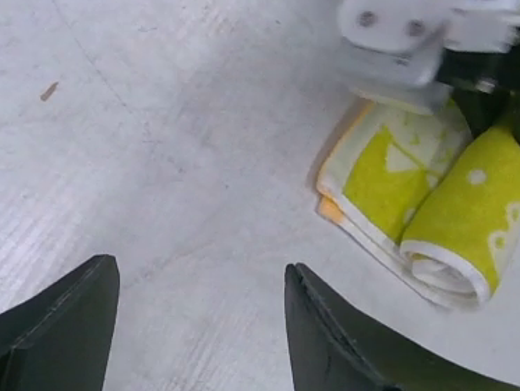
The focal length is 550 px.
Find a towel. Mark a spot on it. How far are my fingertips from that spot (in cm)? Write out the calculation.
Where the fingertips would meet: pixel (199, 273), depth ≈ 14.9 cm
Towel: pixel (432, 200), depth ≈ 31.0 cm
Ahead = object depth - fingertip depth = 31.0 - 14.9 = 16.1 cm
Right of the fingertips ≈ 12.7 cm
Down from the fingertips ≈ -2.3 cm
Total distance = √(ahead² + right² + down²) = √(16.1² + 12.7² + (-2.3)²) = 20.6 cm
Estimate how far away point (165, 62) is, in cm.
29.7
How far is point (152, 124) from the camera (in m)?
0.289
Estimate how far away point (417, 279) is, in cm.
32.0
